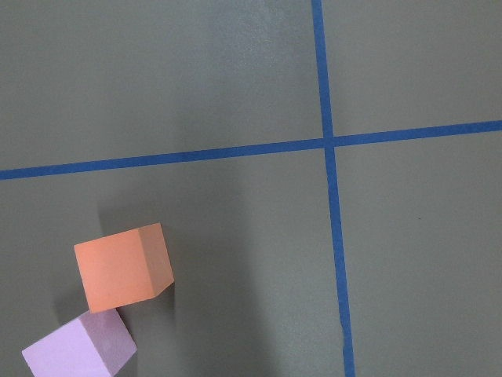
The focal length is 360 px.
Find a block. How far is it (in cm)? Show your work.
Position in the image: (124, 267)
Endpoints: (81, 279), (168, 257)
Apparent size = √((168 - 81)² + (279 - 257)²) = 90 px
Physical size ≈ 8.0 cm
Distance = focal length · physical size / apparent size = 360 · 8.0 / 90 = 32.0 cm
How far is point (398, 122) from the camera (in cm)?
35.9
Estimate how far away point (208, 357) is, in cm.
36.9
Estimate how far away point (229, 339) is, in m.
0.37
